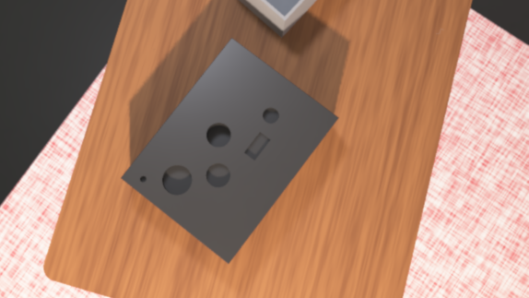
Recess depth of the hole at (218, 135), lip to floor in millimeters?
21 mm
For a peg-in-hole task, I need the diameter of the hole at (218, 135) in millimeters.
25 mm
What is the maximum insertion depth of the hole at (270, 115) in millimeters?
9 mm
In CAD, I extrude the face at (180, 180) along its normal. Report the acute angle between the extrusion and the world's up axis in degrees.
0°
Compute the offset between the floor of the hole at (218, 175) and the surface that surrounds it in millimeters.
8 mm
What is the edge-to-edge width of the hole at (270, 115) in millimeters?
17 mm
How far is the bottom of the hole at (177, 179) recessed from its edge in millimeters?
11 mm
